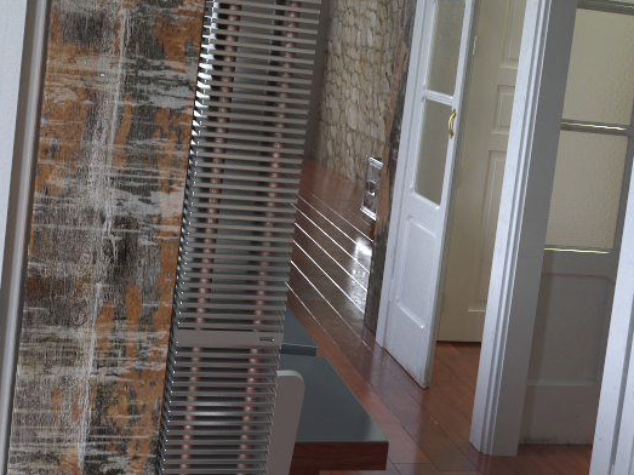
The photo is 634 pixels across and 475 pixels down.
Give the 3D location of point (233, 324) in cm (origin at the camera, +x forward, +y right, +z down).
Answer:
(115, -9, 9)

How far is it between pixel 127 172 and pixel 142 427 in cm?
27

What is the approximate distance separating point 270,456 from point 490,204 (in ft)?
11.5

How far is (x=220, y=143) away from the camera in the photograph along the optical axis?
1.10 meters

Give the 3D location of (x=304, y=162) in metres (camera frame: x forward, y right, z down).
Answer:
(10.65, -0.12, -0.74)

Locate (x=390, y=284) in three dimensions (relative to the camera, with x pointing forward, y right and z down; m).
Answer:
(4.86, 0.33, 0.21)

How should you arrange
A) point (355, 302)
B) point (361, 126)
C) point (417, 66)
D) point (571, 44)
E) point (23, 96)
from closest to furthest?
point (23, 96), point (571, 44), point (417, 66), point (355, 302), point (361, 126)

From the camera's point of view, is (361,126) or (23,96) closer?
(23,96)

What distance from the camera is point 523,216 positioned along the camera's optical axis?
3.65 m

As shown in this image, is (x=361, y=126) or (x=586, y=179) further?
(x=361, y=126)

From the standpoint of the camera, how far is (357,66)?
984cm

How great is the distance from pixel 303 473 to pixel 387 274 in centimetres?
242

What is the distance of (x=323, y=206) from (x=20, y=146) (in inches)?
285

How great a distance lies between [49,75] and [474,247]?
407 centimetres

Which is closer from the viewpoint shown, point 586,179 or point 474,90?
point 586,179

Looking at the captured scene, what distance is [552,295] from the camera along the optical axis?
3875mm

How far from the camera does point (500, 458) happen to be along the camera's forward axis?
3.81 m

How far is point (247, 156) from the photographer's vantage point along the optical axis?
111cm

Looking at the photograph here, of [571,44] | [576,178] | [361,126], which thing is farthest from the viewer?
[361,126]

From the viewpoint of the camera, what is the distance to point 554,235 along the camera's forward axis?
382cm

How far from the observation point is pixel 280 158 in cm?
112

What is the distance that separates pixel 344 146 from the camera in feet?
33.1

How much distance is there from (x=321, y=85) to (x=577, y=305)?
292 inches
